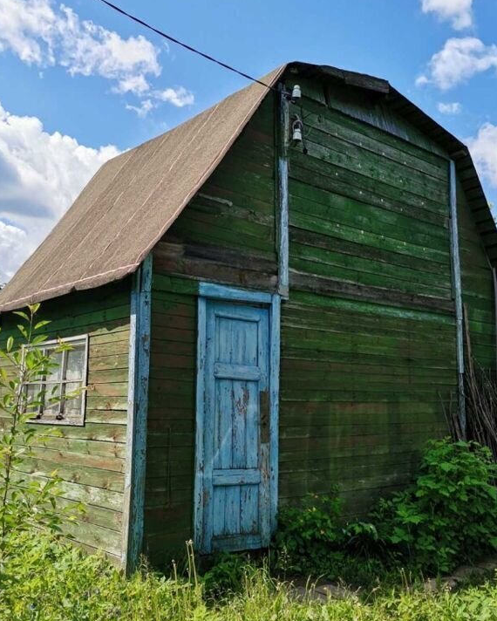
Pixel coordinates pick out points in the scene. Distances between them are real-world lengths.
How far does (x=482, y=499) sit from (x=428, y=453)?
1004 millimetres

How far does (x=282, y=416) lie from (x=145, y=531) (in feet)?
6.89

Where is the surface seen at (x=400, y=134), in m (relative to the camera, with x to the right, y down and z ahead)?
(2.35, -2.71, 9.40)

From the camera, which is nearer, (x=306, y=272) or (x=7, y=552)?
(x=7, y=552)

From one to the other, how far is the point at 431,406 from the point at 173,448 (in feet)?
15.3

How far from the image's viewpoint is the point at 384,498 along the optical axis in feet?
26.9

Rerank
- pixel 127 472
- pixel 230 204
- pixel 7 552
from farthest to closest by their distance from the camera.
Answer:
pixel 230 204 > pixel 127 472 > pixel 7 552

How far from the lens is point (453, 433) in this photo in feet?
30.9

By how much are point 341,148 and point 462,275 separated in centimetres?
330

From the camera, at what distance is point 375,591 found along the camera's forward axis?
18.7 ft

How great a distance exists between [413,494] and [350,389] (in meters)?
1.71

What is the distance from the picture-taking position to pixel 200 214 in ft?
21.8

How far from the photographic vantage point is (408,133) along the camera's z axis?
956 centimetres

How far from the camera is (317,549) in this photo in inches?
268

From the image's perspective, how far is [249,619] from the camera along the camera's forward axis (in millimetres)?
4421

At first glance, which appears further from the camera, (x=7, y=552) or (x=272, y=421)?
(x=272, y=421)

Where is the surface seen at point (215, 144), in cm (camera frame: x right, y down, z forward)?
(-38, -191, 701)

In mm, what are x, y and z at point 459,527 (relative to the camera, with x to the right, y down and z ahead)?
(2484, 2555, 7232)

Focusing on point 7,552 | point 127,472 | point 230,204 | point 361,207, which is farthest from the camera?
point 361,207

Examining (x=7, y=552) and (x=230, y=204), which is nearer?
(x=7, y=552)

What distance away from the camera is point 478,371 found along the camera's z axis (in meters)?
10.1

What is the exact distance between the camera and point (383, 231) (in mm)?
8925

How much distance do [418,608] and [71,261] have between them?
5406 mm
